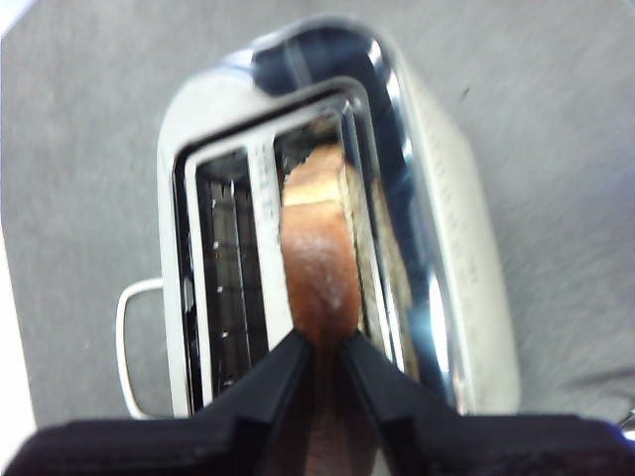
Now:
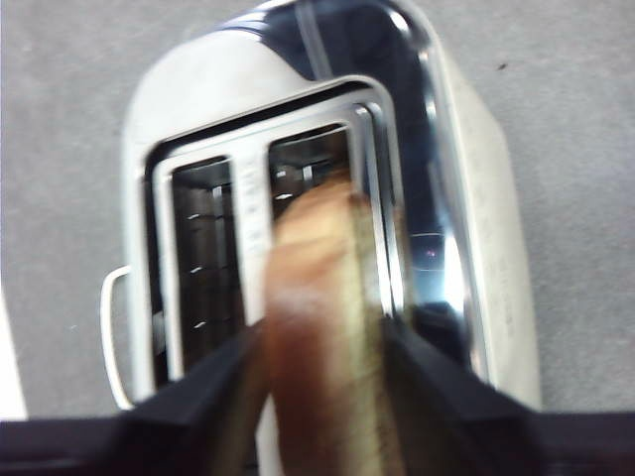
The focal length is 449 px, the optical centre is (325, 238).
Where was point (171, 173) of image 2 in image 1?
[195, 167]
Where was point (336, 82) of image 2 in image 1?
[324, 84]
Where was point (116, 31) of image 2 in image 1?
[134, 78]
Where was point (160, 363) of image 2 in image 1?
[185, 322]
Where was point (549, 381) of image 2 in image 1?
[523, 356]
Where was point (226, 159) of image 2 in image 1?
[240, 151]
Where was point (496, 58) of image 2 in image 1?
[461, 85]
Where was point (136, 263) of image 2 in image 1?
[168, 243]
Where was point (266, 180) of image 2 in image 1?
[273, 163]
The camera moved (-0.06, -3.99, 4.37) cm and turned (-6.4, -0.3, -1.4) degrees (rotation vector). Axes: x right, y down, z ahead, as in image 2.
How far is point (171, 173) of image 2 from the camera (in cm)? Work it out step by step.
Same point in image 1: (195, 167)
Lens distortion: small
With the camera's turn undone = (195, 167) rotated by (6.4, 0.3, 1.4) degrees = (197, 111)
Parallax in y = 111 - 173 = -62 px
Pixels from centre = 111 - 238 = -127 px
Depth = (focal length * move down - pixels from centre * move ahead) / parallax = (449 * (-3.99) - (-127) * 4.37) / (-62) = (-1791.51 - (-554.99)) / (-62) = -1236.52 / (-62) = 19.9 cm
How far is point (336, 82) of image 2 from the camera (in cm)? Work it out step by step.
Same point in image 1: (324, 84)
Lens distortion: small
With the camera's turn undone = (324, 84) rotated by (6.4, 0.3, 1.4) degrees = (331, 26)
Parallax in y = 26 - 82 = -56 px
Pixels from centre = 26 - 238 = -212 px
Depth = (focal length * move down - pixels from centre * move ahead) / parallax = (449 * (-3.99) - (-212) * 4.37) / (-56) = (-1791.51 - (-926.44)) / (-56) = -865.07 / (-56) = 15.4 cm
